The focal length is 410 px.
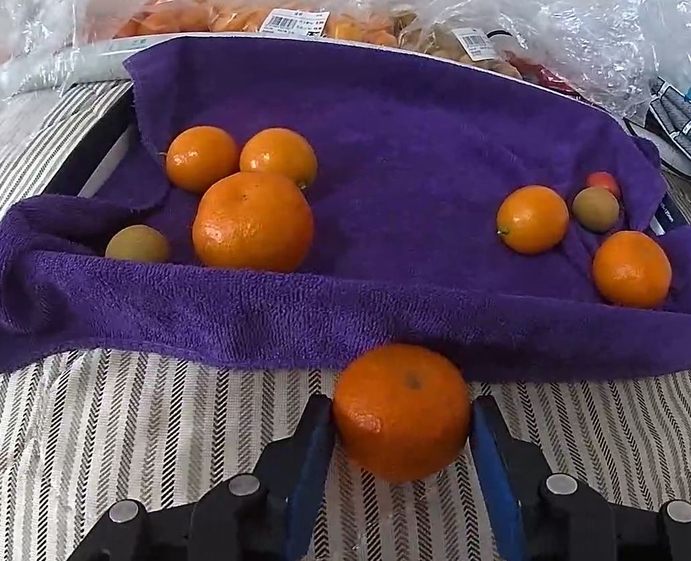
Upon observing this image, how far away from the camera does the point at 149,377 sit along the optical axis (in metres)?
0.130

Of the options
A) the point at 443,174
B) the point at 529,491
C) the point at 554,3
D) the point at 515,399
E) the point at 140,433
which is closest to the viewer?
the point at 529,491

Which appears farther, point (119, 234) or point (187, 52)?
point (187, 52)

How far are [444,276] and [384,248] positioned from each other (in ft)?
0.091

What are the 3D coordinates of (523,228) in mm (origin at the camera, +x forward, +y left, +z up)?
(170, -78, 24)

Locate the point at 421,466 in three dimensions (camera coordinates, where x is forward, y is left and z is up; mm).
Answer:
(100, -19, -49)

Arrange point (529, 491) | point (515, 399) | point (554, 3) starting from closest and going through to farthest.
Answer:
point (529, 491) → point (515, 399) → point (554, 3)

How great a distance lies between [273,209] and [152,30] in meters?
0.276

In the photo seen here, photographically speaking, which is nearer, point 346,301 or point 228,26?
point 346,301

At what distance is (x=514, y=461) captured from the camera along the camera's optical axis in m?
0.076

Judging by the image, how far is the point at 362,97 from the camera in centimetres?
25.2

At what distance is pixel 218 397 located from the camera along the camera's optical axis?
0.129 meters

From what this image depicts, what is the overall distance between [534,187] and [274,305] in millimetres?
131

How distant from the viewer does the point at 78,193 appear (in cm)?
15.6

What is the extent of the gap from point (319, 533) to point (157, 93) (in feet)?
0.735

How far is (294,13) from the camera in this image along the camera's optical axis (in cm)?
29.9

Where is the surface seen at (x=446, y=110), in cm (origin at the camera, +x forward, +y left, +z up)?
(25.6, -6.5, 11.6)

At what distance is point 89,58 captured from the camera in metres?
0.237

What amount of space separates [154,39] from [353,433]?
0.990 feet

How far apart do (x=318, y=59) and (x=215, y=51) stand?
0.070 m

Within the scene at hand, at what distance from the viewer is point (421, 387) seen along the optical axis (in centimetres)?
10.5

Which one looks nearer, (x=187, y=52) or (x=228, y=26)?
(x=187, y=52)

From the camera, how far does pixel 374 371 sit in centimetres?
11.0
